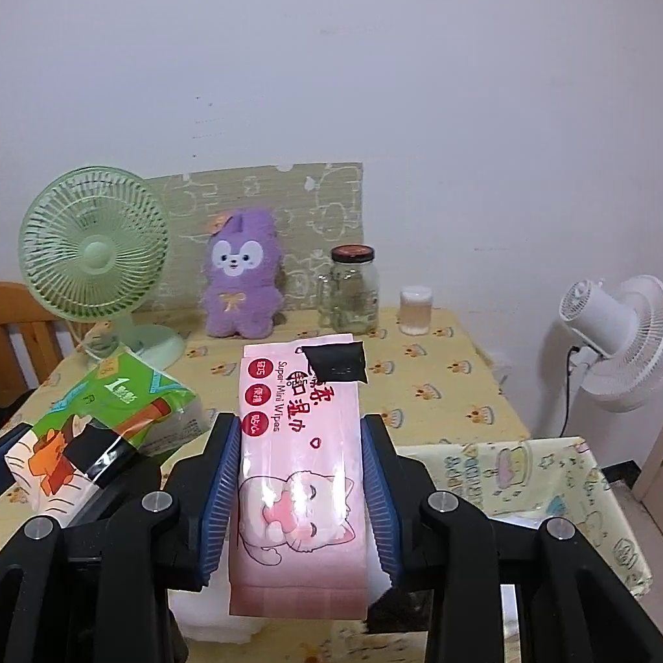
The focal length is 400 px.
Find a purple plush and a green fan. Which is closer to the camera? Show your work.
Purple plush: at (242, 299), depth ≈ 66.3 cm
Green fan: at (94, 231), depth ≈ 45.5 cm
Depths: 45.5 < 66.3
Closer: green fan
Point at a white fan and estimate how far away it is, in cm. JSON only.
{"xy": [631, 334], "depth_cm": 57.0}
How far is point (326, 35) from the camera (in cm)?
57.0
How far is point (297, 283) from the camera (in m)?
0.772
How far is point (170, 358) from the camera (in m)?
0.629
